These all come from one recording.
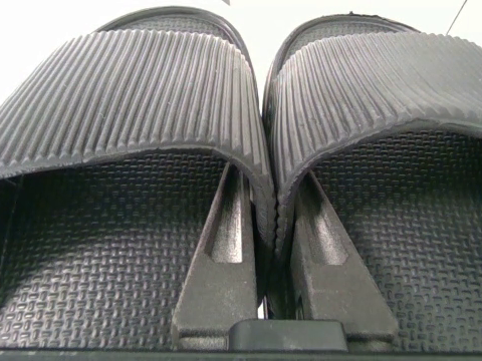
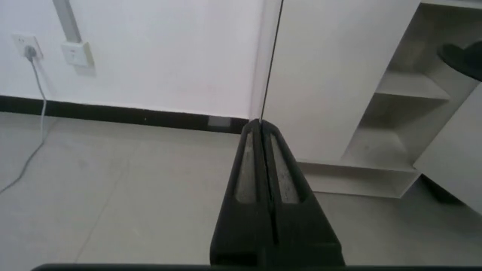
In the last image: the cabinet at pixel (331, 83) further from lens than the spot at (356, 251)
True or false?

false

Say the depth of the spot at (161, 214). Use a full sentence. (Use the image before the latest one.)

The distance between the lens and the spot at (161, 214) is 10.7 centimeters.

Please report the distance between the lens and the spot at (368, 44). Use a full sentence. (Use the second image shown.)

The spot at (368, 44) appears at a camera distance of 51.7 centimeters.

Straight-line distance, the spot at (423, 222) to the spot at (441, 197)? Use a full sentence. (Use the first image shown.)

The direct distance between the spot at (423, 222) and the spot at (441, 197) works out to 1.4 centimeters.

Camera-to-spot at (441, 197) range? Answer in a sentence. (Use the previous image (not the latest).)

The distance from the camera to the spot at (441, 197) comes out to 11.8 centimeters.

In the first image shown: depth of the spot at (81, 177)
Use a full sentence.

In camera coordinates, the spot at (81, 177) has a depth of 11.2 centimeters.

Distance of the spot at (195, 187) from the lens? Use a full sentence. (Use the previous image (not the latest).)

The image puts the spot at (195, 187) at a depth of 11.6 centimeters.

